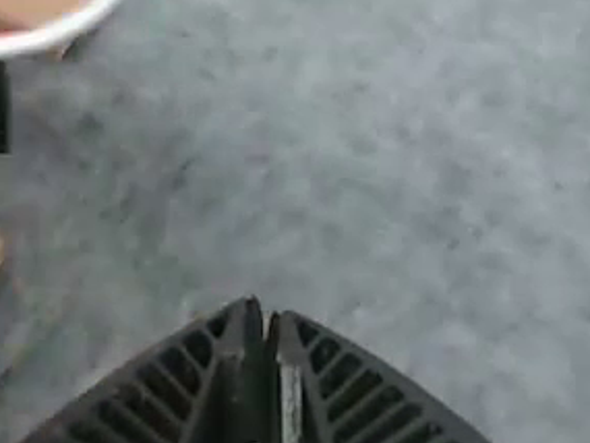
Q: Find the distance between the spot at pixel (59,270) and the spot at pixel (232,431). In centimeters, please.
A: Approximately 9.5 cm
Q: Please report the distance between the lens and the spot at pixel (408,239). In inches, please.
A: Approximately 9.0 in
